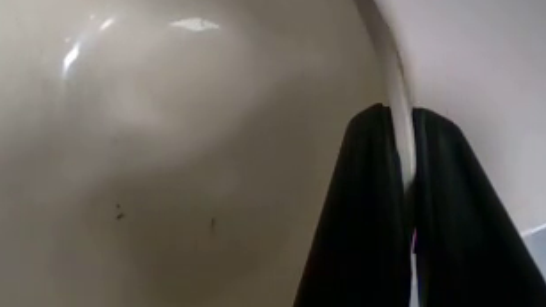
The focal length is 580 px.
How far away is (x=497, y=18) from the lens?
170 mm

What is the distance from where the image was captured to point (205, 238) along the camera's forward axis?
0.18m

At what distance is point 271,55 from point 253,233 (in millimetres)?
53

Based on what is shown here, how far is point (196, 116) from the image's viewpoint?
0.18 meters

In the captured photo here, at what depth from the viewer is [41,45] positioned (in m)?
0.18

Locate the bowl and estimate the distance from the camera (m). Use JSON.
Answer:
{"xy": [59, 144], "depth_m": 0.187}

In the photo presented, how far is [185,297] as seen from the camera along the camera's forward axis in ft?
0.59

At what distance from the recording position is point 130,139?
0.614 feet

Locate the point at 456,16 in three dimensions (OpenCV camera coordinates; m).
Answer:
(0.058, -0.043, 0.176)

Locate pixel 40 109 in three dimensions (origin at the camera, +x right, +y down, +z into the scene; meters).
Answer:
(-0.068, -0.013, 0.185)

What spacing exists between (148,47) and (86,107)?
27 millimetres

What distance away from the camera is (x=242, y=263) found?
17.7 centimetres

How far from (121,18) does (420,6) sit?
0.303 feet

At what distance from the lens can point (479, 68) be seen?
0.556ft
